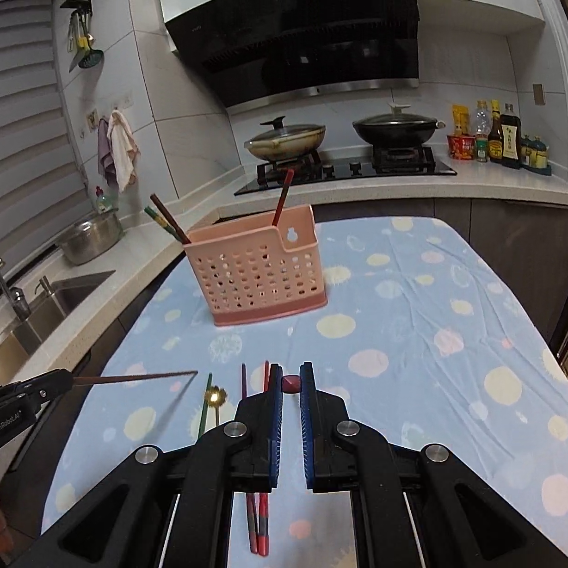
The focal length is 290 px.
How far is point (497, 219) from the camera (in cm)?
68.7
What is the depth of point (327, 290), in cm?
47.6
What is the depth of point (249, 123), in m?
1.209
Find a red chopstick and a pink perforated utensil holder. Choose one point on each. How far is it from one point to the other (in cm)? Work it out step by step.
Red chopstick: pixel (250, 512), depth ≈ 21.0 cm
Pink perforated utensil holder: pixel (256, 270), depth ≈ 39.8 cm
Offset in the image plane ≈ 23.8 cm
Depth offset = 39.8 - 21.0 = 18.8 cm
Total distance = √(offset in the image plane² + depth offset²) = √(23.8² + 18.8²) = 30.3 cm
